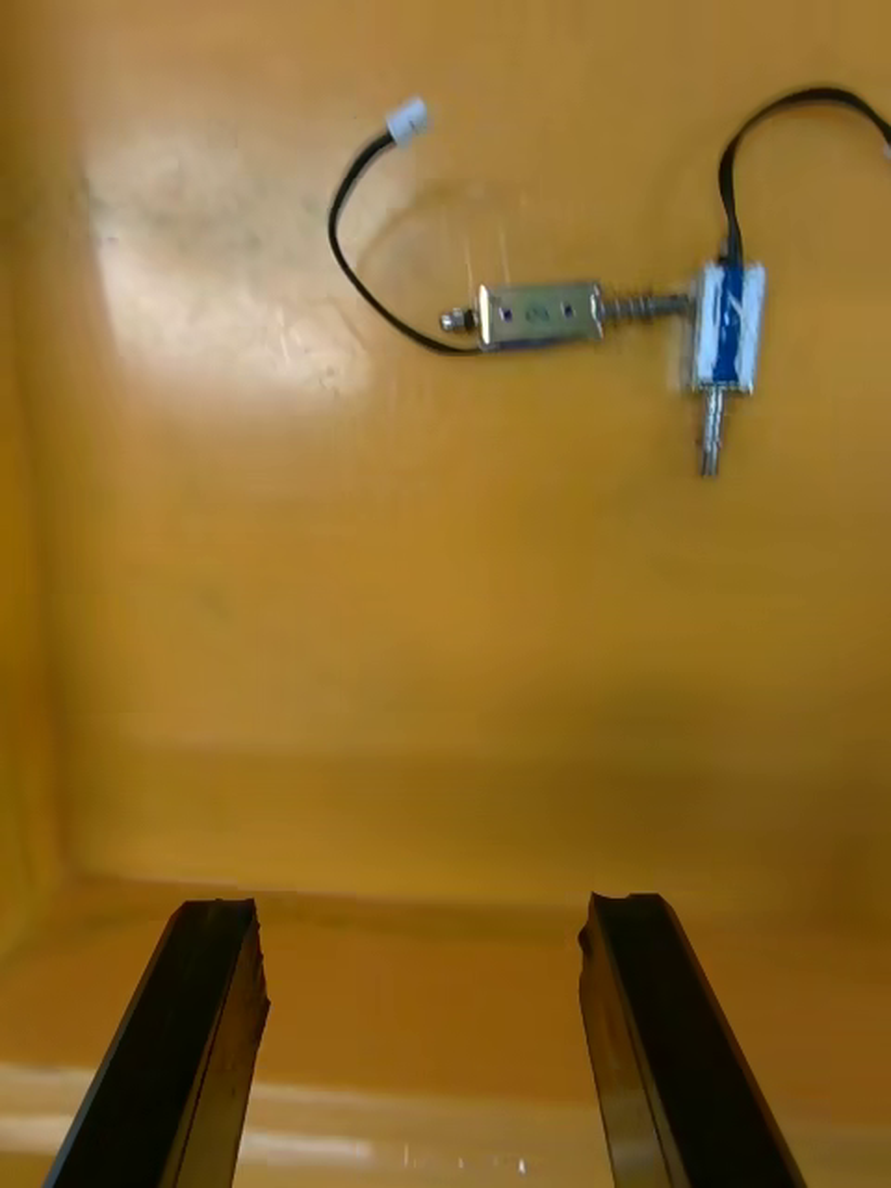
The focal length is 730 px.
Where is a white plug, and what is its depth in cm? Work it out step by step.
Position in the image: (413, 117)
Edges: (390, 134), (425, 110)
Size in the image = sqrt((425 - 390)^2 + (134 - 110)^2) = 42 px
Actual size: about 1.0 cm
Depth = focal length * actual size / size in the image = 730 * 1.0 / 42 = 17.4 cm
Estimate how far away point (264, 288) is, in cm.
19.3
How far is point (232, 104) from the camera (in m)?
0.182
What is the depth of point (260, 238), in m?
0.190
